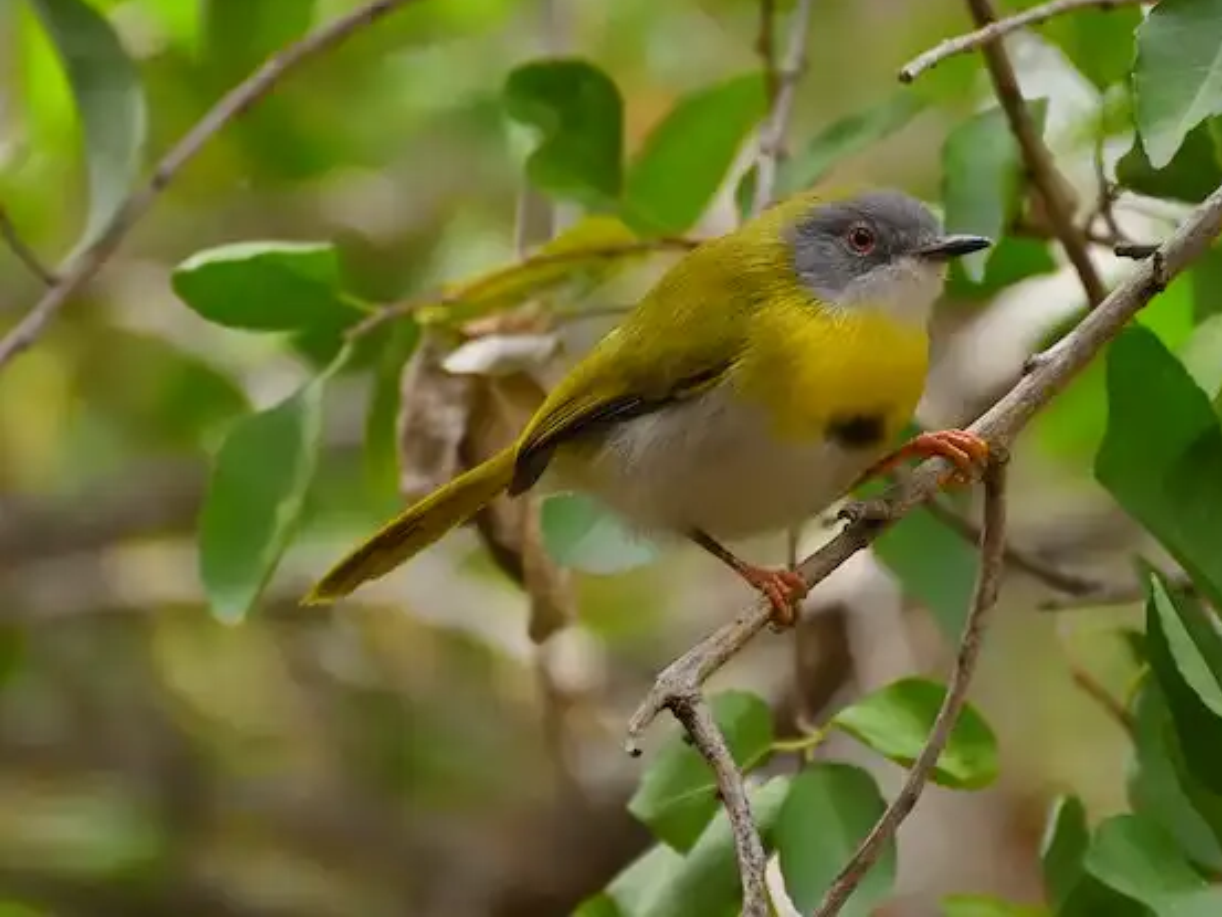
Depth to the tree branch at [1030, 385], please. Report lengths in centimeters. 42.6 cm
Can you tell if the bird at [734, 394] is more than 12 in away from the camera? Yep
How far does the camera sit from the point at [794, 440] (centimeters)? 48.9 cm
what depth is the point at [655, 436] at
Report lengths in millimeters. 503 mm
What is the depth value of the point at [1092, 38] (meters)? 0.519 m
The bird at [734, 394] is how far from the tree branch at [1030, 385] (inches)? 3.1 in
